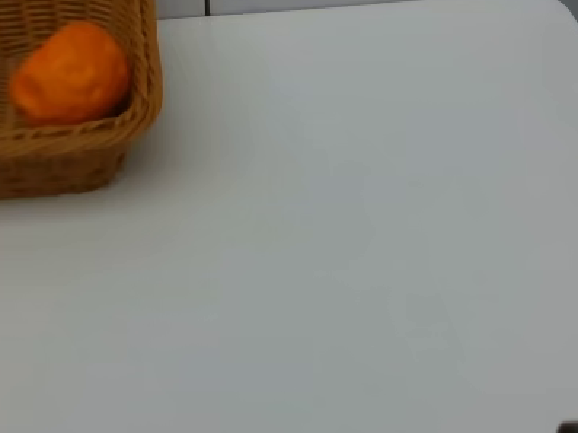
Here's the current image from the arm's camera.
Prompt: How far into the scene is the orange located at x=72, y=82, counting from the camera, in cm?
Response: 51.4 cm

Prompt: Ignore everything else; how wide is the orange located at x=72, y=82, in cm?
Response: 7.2 cm

